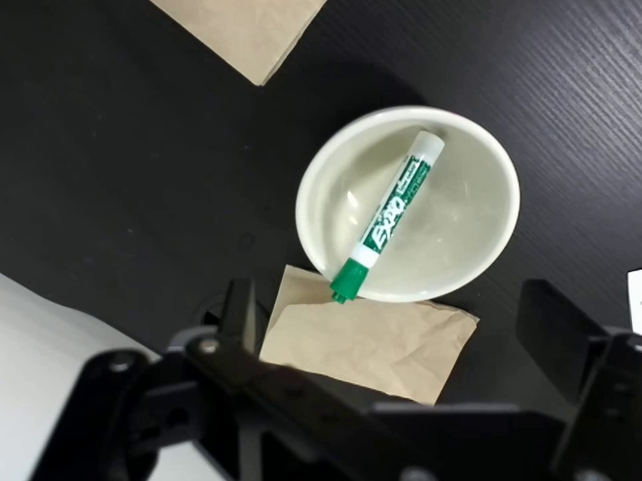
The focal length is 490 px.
### what is the distance from camera to the surface at (143, 226) minus the distance to the surface at (454, 409)
Measure in millimetres. Tell me briefly.
My estimate is 266mm.

### In terms of distance to the camera, which is greater: the surface at (56, 286) or the surface at (293, 117)? Tell me briefly.
Probably the surface at (56, 286).

### Of the two, the surface at (619, 451) and the surface at (470, 161), which one is farther back? Tell me briefly.
The surface at (470, 161).

### Can you tell how far the surface at (311, 185) is from the camera in millimetres? Tell me briefly.
That's 282mm.

### Report the point-to-point distance between the surface at (311, 185) and the surface at (454, 409). Measure in millimetres. Tell me briefly.
Best guess: 197mm.

